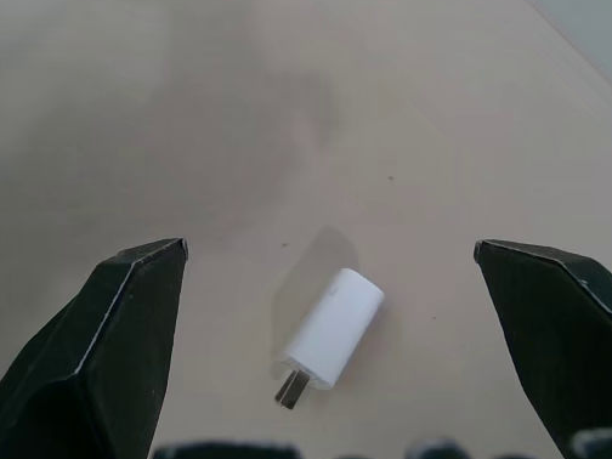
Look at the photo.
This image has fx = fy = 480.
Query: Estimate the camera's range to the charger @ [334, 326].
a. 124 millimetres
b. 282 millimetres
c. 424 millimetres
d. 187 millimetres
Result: d. 187 millimetres
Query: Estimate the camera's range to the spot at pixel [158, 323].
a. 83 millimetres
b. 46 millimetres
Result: a. 83 millimetres
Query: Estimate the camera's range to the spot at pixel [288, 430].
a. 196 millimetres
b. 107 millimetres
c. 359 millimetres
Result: a. 196 millimetres
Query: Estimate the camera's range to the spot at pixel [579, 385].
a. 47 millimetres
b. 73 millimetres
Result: b. 73 millimetres
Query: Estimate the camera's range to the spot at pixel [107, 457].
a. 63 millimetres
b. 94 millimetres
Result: a. 63 millimetres
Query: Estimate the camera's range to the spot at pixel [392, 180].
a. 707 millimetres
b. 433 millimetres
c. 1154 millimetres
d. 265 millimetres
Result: d. 265 millimetres
